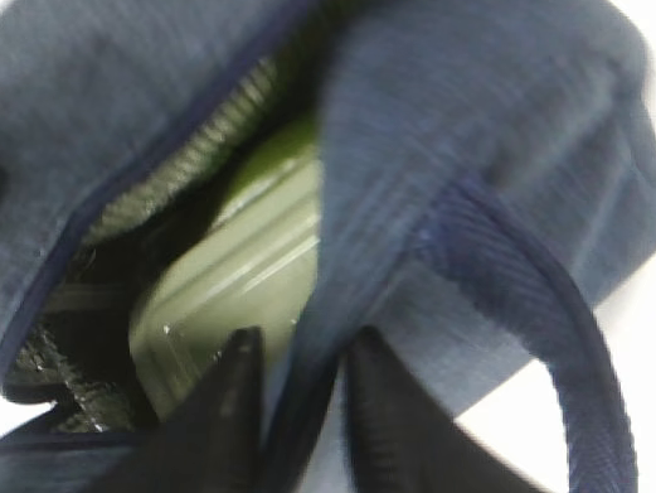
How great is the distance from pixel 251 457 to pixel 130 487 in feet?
0.092

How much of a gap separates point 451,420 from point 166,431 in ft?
0.126

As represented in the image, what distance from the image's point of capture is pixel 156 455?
0.249ft

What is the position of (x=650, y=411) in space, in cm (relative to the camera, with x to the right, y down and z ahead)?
(14.6, 7.5, 28.9)

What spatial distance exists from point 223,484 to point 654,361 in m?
0.273

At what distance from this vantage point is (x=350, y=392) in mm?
106

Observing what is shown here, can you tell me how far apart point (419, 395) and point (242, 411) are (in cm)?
2.6

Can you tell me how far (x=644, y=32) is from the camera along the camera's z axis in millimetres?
305

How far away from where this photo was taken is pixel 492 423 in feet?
0.996

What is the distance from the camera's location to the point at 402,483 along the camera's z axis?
0.234 ft

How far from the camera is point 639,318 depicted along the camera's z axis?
295 mm

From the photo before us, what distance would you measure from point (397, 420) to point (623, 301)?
0.249 metres

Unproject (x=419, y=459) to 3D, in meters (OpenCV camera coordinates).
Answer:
(0.011, 0.026, 0.076)

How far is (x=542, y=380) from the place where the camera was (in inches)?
11.90

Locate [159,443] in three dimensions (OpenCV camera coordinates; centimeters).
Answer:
(-2.1, 2.5, 7.8)

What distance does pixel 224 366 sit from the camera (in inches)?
3.87

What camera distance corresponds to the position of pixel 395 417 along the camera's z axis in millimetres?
85
